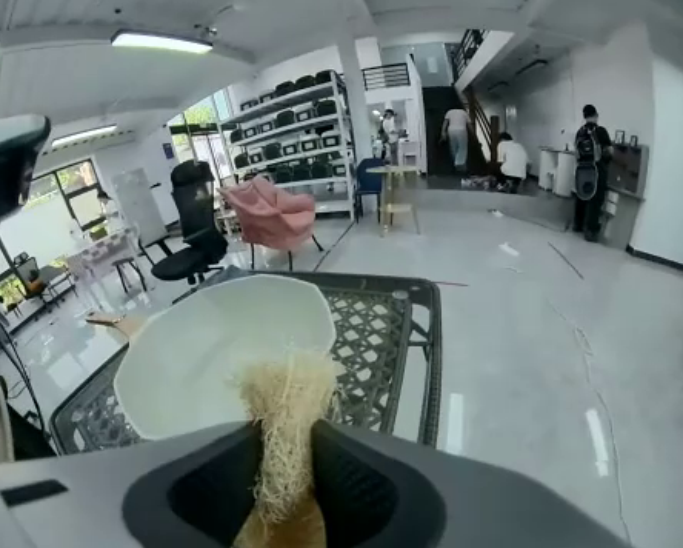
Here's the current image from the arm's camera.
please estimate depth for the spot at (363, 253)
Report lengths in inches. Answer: Roughly 92.2 inches from the viewpoint.
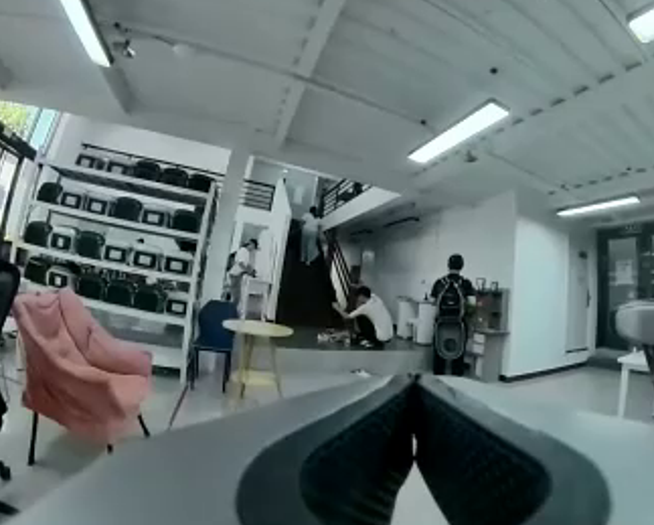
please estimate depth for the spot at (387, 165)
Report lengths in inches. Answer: Roughly 158.6 inches from the viewpoint.
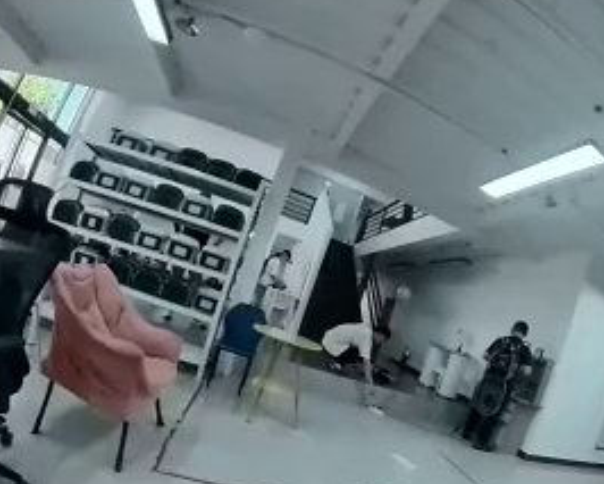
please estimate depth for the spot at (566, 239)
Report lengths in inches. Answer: Roughly 140.7 inches from the viewpoint.
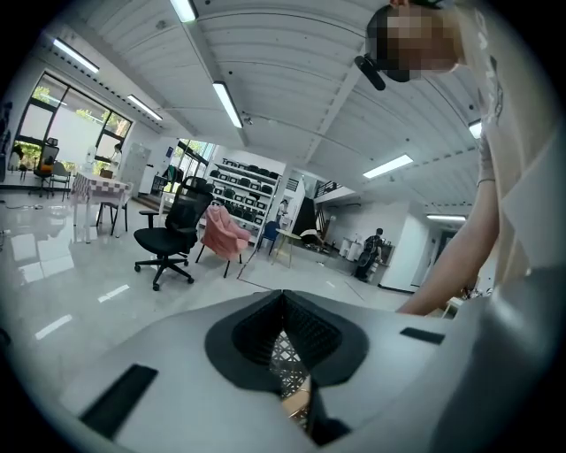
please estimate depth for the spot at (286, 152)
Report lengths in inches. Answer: Roughly 143.5 inches from the viewpoint.
